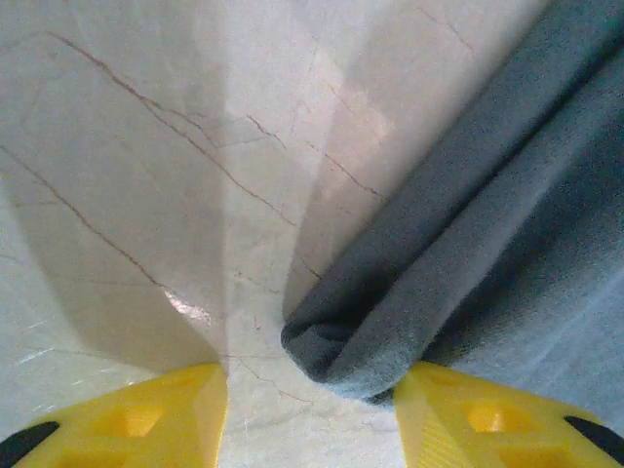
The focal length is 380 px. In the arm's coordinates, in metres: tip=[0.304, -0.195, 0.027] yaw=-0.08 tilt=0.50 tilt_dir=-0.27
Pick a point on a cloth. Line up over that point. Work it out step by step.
Cloth: at (499, 319)
Spot straight below the gripper: (293, 355)
Gap right in the picture ~ 0.045 m
Gap up in the picture ~ 0.011 m
Picture right, in the arm's axes = (cos(yaw), sin(yaw)) = (cos(-0.08), sin(-0.08)) = (0.997, -0.080)
Picture up, in the arm's axes = (-sin(yaw), cos(yaw)) = (0.080, 0.997)
Move = gap right * picture right + gap up * picture up = 0.045 * (0.997, -0.080) + 0.011 * (0.080, 0.997) = (0.046, 0.007) m
Goal = tip + move = (0.304, -0.195) + (0.046, 0.007) = (0.350, -0.188) m
Distance to move = sqrt(0.046**2 + 0.007**2) = 0.047 m
Lined up before the move (within 0.02 m)? 0.047 >= 0.02, so no
